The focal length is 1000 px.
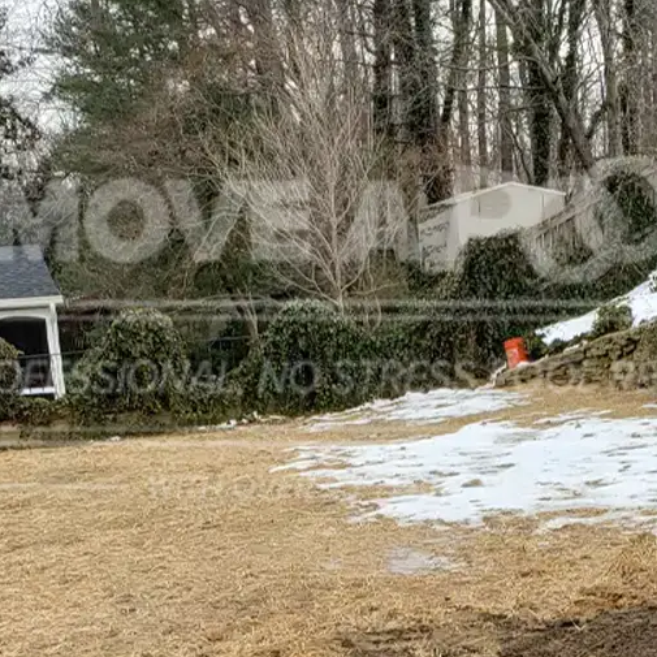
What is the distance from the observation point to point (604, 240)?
44.4 ft

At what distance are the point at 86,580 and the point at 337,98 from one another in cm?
1108

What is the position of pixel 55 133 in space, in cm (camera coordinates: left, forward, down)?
(593, 2265, -427)

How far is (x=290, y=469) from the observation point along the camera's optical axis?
7.24 metres

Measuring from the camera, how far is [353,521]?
207 inches

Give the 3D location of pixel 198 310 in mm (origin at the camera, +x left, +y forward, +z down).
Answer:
(2177, 17337, -311)

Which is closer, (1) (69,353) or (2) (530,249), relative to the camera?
(2) (530,249)

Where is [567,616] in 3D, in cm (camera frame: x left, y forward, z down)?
(-79, 327, 95)

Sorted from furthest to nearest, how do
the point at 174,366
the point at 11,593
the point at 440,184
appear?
the point at 440,184, the point at 174,366, the point at 11,593

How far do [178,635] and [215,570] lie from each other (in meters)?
0.92

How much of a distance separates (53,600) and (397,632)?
1.60m

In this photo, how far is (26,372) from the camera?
60.1 ft

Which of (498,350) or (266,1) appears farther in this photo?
(266,1)

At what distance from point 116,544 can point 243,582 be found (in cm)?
122

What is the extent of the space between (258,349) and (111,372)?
6.22ft

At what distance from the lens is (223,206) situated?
16908mm

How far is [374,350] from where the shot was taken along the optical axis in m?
13.2

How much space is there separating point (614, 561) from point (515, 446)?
11.0 feet

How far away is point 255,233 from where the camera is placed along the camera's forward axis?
15208 millimetres

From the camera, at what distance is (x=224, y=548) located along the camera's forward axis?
16.0 ft

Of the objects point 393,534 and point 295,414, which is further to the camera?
point 295,414

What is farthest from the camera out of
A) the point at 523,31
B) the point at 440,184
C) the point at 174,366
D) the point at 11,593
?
the point at 440,184

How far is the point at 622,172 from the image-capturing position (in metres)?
13.5
